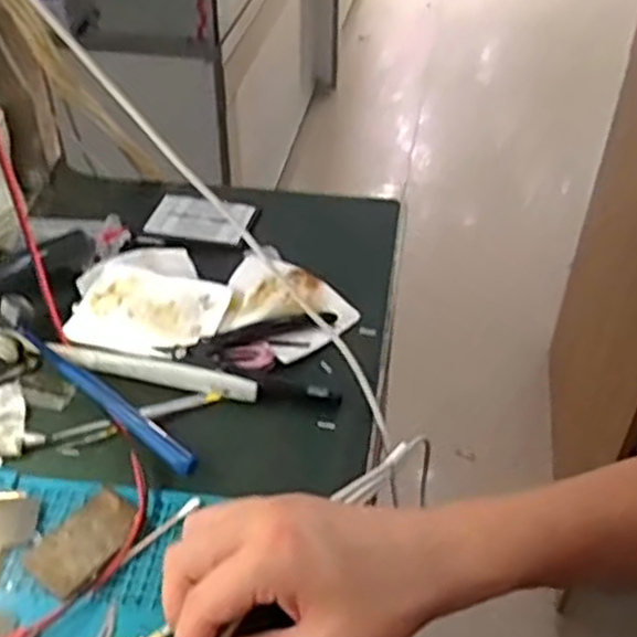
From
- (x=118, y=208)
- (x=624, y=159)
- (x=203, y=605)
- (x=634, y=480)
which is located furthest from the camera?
(x=624, y=159)

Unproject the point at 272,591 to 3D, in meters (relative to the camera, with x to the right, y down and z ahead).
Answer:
(-0.020, 0.115, 0.334)

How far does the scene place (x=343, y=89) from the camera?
275.9 centimetres

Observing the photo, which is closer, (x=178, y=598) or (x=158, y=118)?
(x=178, y=598)

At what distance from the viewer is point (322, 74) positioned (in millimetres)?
2614

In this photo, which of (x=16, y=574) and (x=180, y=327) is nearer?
(x=16, y=574)

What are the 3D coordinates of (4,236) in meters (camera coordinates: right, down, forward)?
(-0.244, -0.064, 0.613)

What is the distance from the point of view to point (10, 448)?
1.508 ft

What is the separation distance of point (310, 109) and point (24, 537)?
7.708 ft

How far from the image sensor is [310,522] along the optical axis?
34.6 cm

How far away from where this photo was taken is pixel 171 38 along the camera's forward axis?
1.270m

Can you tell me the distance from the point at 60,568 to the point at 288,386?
17.0cm

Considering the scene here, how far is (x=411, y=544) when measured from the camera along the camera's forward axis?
0.349 metres

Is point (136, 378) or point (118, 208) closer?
point (136, 378)

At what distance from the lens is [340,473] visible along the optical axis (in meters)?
0.465

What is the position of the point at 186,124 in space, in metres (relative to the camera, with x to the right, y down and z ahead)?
(-0.230, -0.337, 1.381)

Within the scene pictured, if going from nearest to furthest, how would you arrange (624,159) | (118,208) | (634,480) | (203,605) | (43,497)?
(203,605), (634,480), (43,497), (118,208), (624,159)

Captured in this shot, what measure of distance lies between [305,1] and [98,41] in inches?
48.13

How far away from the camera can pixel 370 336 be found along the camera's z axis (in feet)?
1.782

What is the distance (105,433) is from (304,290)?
6.58 inches

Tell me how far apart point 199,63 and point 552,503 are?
1085 millimetres

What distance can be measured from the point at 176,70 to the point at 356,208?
75.7 cm

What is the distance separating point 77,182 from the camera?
2.294 ft
